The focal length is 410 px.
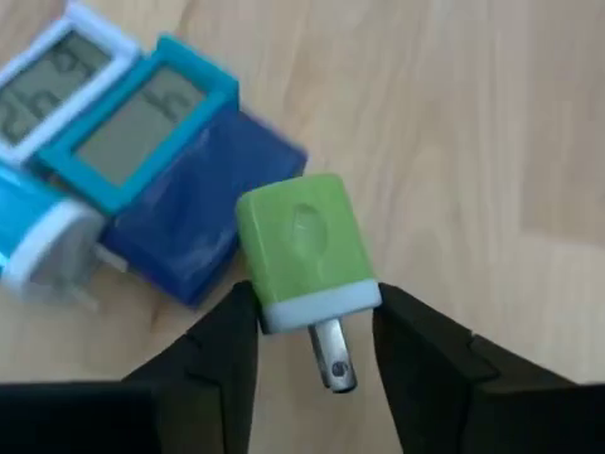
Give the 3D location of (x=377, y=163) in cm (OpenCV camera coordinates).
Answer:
(2.8, -2.4, 15.6)

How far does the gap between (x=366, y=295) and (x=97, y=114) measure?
0.11 m

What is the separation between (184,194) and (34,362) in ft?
0.23

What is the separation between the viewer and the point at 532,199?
0.16m

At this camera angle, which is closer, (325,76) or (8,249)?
(8,249)

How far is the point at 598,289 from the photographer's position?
148mm

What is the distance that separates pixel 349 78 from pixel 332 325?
0.367 ft

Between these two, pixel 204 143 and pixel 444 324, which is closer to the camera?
pixel 444 324

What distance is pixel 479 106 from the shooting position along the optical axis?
0.558 feet

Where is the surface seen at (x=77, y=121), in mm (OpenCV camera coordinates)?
(-76, -35, 132)

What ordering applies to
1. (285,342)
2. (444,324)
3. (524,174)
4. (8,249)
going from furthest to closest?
1. (524,174)
2. (285,342)
3. (8,249)
4. (444,324)

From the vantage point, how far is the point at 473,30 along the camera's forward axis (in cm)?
18.4

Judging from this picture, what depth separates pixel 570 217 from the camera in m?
0.16

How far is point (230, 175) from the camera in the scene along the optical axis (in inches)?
5.09

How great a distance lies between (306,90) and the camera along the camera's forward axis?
0.16 metres

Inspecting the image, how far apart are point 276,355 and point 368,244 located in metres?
0.05

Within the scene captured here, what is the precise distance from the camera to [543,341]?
140 mm

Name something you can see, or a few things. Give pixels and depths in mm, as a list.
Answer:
- green plug adapter (305, 256): 94 mm
